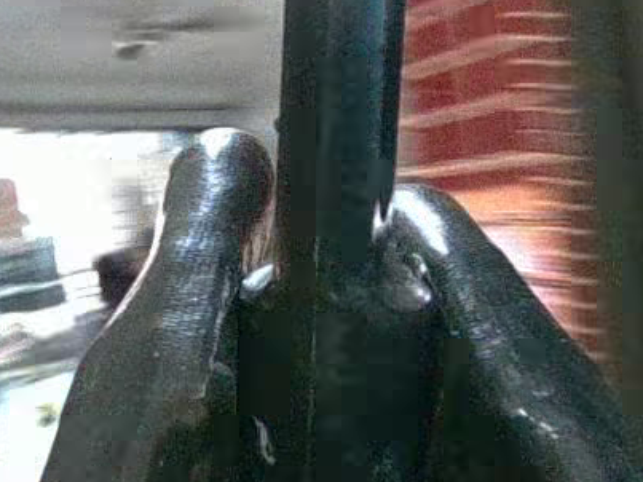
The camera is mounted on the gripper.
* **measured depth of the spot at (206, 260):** 2.6 inches
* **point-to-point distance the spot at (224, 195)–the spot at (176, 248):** 0.4 inches
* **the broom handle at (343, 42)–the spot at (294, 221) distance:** 0.7 inches
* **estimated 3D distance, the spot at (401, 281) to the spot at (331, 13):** 1.1 inches
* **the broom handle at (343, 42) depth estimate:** 2.4 inches
